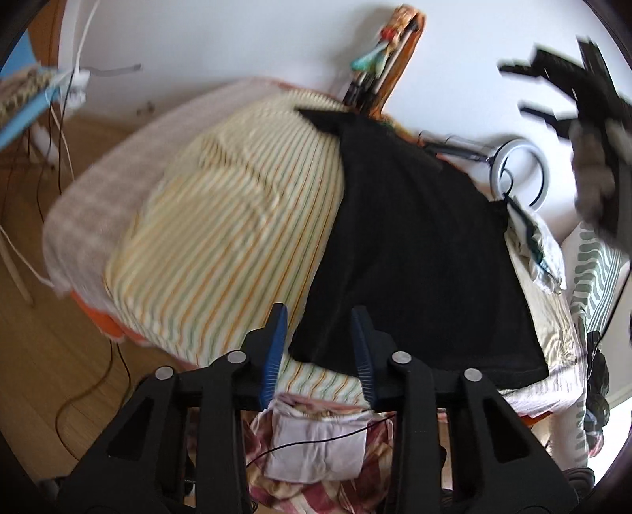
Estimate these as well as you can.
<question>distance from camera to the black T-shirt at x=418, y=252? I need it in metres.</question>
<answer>0.252 m</answer>
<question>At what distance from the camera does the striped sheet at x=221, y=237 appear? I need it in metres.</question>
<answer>0.192 m</answer>
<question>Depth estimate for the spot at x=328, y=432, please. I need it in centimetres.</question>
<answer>40.9 cm</answer>
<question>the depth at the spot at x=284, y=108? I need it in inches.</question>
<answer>14.7 in</answer>
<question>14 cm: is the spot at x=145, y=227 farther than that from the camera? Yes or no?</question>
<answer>Yes</answer>
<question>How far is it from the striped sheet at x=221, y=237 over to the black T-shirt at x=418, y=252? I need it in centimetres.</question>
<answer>20.0 cm</answer>
